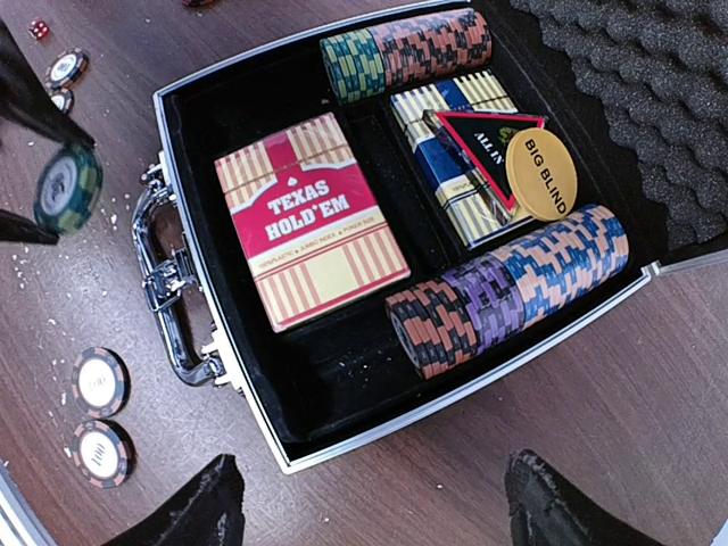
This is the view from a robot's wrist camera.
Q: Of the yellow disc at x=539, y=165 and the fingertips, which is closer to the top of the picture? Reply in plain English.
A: The yellow disc at x=539, y=165 is closer to the top edge than the fingertips.
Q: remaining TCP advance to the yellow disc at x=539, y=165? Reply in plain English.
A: The approach-axis offset between the TCP and the yellow disc at x=539, y=165 is 11.4 centimeters.
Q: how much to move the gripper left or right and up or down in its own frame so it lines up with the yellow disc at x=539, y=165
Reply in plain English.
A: To center the yellow disc at x=539, y=165 on the tool axis, the gripper moves 8.1 centimeters right and 6.5 centimeters up.
